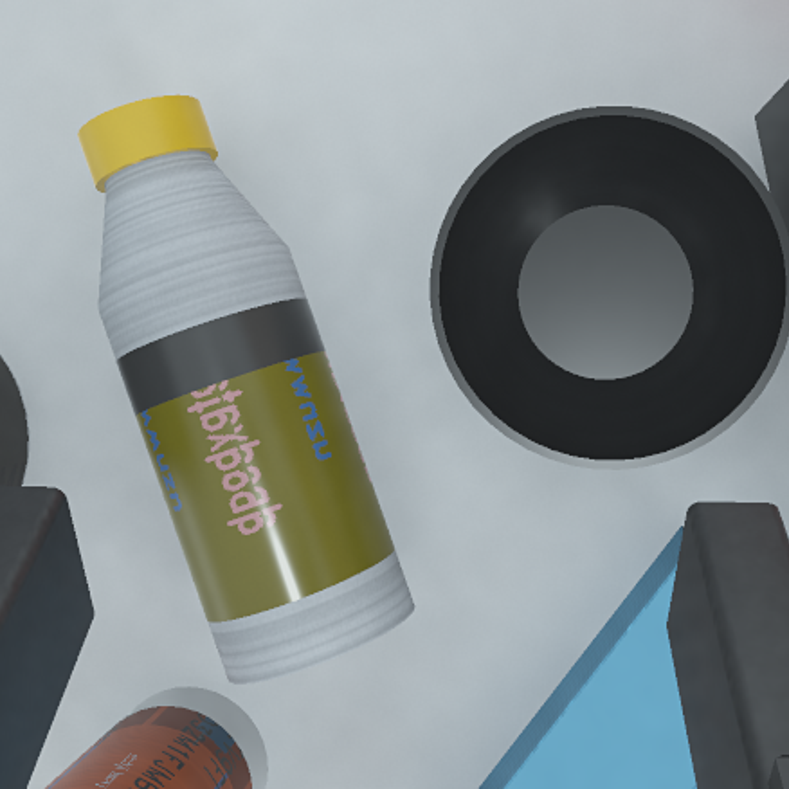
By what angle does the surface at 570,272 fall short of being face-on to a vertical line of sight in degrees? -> 0
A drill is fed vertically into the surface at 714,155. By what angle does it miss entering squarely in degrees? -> 76
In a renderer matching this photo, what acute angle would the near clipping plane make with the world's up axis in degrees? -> 81
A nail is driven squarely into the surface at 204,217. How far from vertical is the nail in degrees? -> 42
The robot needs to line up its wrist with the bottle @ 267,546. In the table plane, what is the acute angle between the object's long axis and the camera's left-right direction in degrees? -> 70
